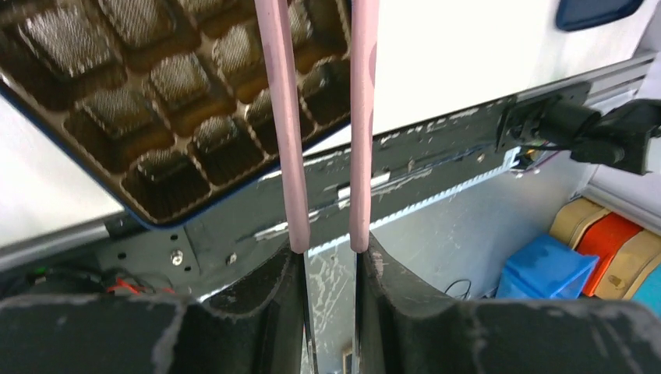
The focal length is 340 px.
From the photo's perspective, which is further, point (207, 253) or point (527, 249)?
point (527, 249)

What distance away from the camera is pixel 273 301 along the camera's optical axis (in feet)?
0.22

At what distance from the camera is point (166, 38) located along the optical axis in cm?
20.8

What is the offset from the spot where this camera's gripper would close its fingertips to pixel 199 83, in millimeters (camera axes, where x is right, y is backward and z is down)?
(-93, -85, -92)

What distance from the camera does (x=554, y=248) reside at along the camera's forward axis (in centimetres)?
73.1

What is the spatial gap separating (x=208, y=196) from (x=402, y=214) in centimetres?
27.8

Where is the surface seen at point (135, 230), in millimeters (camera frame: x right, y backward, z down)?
(-161, -268, 33)

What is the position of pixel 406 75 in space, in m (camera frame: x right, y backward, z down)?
(0.070, -0.332, -0.111)

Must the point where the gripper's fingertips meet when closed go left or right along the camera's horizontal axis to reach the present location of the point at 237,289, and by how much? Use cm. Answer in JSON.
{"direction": "left", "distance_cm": 2.1}

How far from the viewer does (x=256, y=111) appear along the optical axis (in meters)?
0.25

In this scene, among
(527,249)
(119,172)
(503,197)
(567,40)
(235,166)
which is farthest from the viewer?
(527,249)

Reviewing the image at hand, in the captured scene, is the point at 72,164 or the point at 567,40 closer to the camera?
the point at 72,164

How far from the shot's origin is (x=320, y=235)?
38.1 cm

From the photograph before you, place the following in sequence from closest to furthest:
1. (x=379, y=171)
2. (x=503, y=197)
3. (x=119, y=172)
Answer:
1. (x=119, y=172)
2. (x=379, y=171)
3. (x=503, y=197)

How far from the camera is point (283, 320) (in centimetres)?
7.2

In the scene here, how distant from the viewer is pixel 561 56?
452 millimetres

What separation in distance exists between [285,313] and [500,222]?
631mm

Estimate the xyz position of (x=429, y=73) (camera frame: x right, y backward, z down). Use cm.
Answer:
(9.7, -34.7, -11.9)

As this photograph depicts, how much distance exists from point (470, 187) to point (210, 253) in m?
0.37

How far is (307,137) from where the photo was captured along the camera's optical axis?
0.815 feet

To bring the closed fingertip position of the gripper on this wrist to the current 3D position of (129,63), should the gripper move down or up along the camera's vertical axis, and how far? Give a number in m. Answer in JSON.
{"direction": "up", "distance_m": 0.086}

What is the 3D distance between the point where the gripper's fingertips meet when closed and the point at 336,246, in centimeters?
26.3

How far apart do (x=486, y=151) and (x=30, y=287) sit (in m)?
0.50

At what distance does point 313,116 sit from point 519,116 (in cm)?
33.6

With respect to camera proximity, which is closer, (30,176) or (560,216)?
(30,176)

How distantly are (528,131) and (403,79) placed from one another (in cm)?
25.9

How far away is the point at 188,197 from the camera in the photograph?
23.1cm
